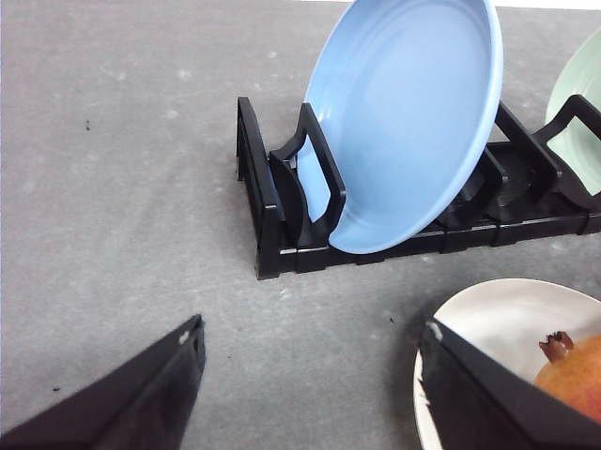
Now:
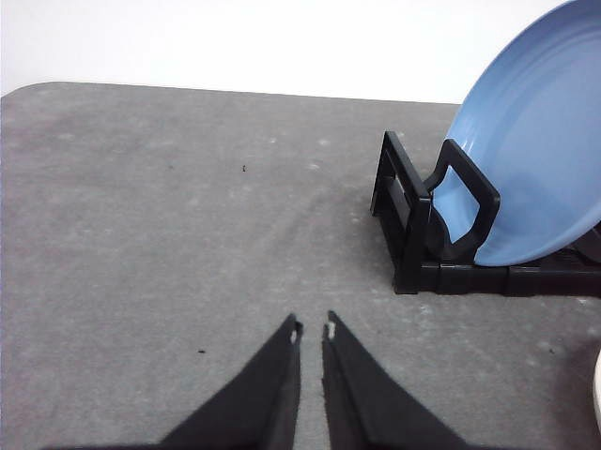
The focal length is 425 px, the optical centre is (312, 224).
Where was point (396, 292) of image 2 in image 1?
[258, 279]
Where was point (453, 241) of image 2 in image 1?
[311, 218]
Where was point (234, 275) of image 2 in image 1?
[85, 285]
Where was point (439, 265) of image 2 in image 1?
[297, 250]
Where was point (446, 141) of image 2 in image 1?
[303, 105]
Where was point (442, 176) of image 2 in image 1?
[302, 142]
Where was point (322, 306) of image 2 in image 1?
[183, 309]
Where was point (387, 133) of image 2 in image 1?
[239, 99]
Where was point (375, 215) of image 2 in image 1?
[240, 180]
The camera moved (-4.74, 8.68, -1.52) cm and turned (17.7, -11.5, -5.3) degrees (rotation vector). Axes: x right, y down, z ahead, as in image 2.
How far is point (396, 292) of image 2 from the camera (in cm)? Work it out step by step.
Same point in image 1: (258, 279)
Lens distortion: small
Corrected for the turn = (258, 279) rotated by (-17.7, 11.5, 5.3) degrees = (331, 420)
Parallax in y = 420 − 292 = 128 px
Pixels from centre = 420 − 224 = 196 px
Depth = (focal length × move down − pixels from centre × move ahead) / parallax = (425 × 8.68 − 196 × (-1.52)) / 128 = (3689 − (-297.92)) / 128 = 3986.92 / 128 = 31.1 cm
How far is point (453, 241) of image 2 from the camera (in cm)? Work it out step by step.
Same point in image 1: (311, 218)
Lens distortion: small
Corrected for the turn = (311, 218) rotated by (-17.7, 11.5, 5.3) degrees = (394, 359)
Parallax in y = 359 − 241 = 118 px
Pixels from centre = 359 − 224 = 135 px
Depth = (focal length × move down − pixels from centre × move ahead) / parallax = (425 × 8.68 − 135 × (-1.52)) / 118 = (3689 − (-205.2)) / 118 = 3894.2 / 118 = 33.0 cm
